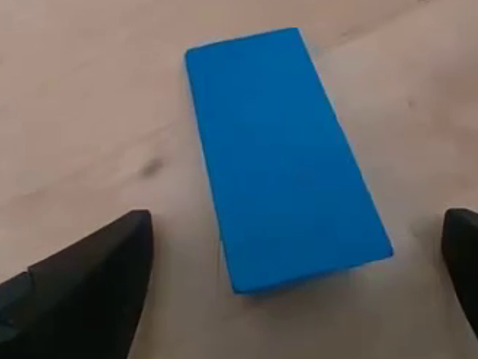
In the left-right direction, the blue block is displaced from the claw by 0.004 m left.
